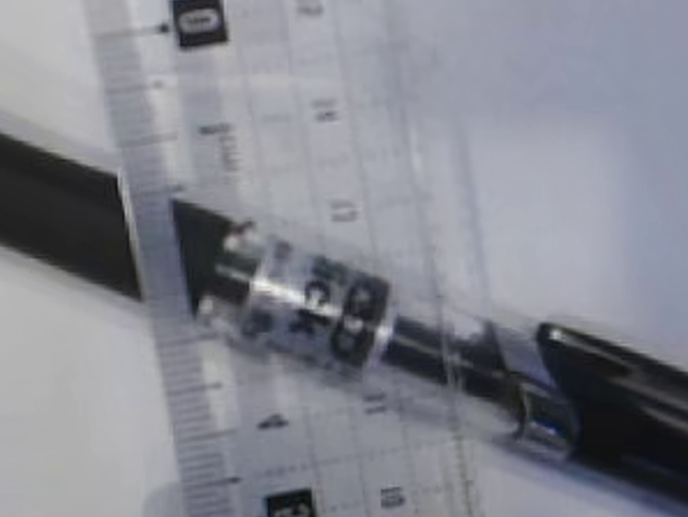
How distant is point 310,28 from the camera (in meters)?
0.13

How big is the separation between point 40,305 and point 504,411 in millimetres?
53

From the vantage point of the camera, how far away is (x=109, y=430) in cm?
12.8

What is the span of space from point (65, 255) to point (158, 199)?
0.037 feet

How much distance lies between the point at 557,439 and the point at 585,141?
0.03 meters

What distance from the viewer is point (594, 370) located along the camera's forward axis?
12.2cm

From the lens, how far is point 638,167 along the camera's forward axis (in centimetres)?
13.0

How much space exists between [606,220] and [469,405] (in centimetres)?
2.7

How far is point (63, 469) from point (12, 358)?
14mm

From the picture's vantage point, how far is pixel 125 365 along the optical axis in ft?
0.42

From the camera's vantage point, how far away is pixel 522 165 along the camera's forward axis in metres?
0.13

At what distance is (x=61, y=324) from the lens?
0.13 meters

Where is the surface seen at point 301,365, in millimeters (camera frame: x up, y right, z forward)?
(-12, -5, 125)

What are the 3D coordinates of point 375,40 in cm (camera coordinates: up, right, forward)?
(2.4, 0.3, 12.7)

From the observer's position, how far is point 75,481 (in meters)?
0.13

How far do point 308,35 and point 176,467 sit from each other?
2.00 inches

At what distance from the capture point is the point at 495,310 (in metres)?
0.13

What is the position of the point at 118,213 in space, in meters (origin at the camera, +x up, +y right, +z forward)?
(0.005, -0.023, 0.119)
